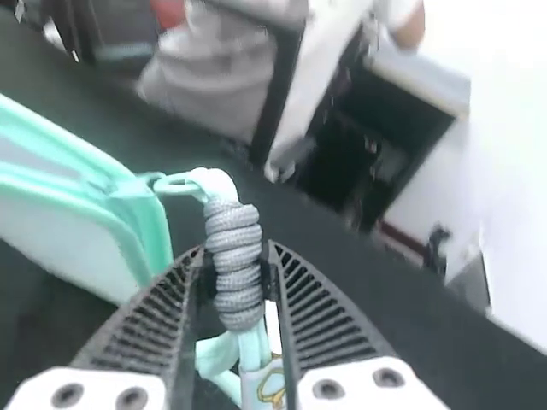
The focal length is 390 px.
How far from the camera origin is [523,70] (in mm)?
1418

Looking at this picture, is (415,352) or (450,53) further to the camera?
(450,53)

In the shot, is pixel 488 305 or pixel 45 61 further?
pixel 488 305

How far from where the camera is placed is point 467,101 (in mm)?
1428

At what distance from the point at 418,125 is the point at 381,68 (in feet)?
0.847

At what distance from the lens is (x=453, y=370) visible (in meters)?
0.390

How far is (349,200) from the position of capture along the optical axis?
181.0 cm

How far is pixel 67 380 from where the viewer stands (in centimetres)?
7.3

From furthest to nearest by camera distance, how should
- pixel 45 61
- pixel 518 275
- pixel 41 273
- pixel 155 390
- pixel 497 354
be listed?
pixel 518 275 → pixel 45 61 → pixel 497 354 → pixel 41 273 → pixel 155 390

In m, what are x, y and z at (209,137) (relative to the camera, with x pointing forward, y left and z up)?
(0.575, 0.086, 0.093)

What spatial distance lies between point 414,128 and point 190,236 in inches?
52.11

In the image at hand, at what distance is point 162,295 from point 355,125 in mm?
1588

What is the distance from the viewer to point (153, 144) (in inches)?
20.24

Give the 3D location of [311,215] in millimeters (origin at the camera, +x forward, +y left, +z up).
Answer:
(507, -57, -20)

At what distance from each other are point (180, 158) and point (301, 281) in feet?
1.404

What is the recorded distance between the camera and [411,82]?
1.433 meters

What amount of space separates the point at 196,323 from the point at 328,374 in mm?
42

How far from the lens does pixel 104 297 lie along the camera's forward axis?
1.021 feet

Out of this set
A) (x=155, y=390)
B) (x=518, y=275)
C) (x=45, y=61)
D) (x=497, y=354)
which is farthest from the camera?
(x=518, y=275)

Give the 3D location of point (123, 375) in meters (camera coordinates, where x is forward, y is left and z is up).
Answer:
(0.075, 0.028, -0.034)

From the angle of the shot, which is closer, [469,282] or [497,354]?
[497,354]

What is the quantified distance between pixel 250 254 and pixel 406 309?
36.5 cm

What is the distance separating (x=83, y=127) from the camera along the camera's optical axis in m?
0.492
